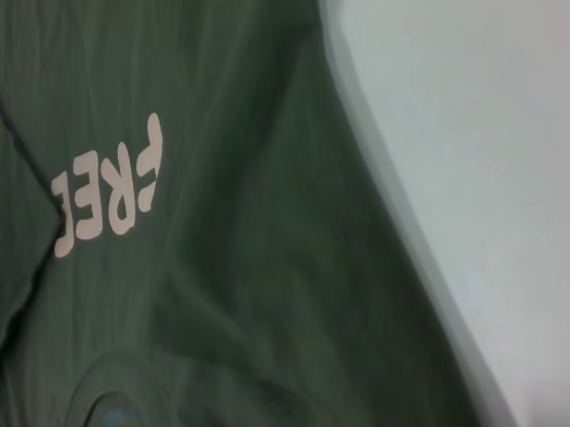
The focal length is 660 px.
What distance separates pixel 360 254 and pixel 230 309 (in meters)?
0.07

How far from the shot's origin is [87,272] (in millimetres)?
404

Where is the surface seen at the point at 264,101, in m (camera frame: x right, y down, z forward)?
(-0.008, -0.043, 0.253)

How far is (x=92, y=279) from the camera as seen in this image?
39.8cm

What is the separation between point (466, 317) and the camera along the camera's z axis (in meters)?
0.20

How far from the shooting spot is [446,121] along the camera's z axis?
21.1 cm

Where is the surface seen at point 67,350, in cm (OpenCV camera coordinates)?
(-13.9, 8.7, 42.2)

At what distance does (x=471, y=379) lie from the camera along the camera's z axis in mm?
204

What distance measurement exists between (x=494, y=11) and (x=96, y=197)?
0.27 meters

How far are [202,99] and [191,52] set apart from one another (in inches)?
1.38

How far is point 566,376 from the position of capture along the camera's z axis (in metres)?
0.18

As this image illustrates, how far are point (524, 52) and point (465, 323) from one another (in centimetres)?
8.2

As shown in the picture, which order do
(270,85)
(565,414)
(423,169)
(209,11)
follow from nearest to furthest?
(565,414)
(423,169)
(270,85)
(209,11)

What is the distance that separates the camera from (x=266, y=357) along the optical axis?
257 mm

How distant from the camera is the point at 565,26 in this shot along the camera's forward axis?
184 millimetres

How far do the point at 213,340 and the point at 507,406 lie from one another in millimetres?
123

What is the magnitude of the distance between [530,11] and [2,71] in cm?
44.5

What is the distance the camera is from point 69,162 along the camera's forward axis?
0.43 meters

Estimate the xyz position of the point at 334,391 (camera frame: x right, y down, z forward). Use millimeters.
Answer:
(17, 62, 231)

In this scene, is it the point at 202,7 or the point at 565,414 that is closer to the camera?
the point at 565,414

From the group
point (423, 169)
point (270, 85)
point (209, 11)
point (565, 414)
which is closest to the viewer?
point (565, 414)

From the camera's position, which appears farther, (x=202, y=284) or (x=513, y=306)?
(x=202, y=284)
